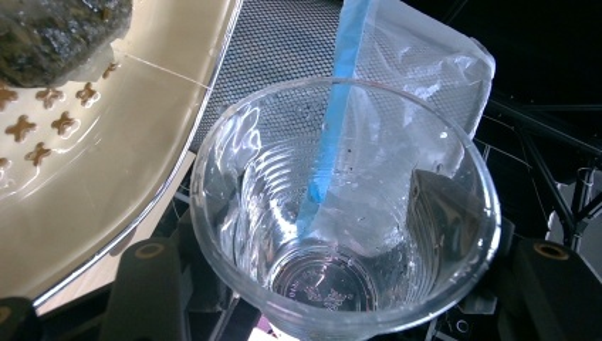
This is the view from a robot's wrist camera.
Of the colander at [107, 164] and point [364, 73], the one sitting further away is point [364, 73].
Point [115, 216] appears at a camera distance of 10.5 centimetres.
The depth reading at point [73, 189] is 10.0 centimetres.
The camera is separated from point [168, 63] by 11.0 centimetres.
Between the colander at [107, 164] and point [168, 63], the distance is 4.2 centimetres.
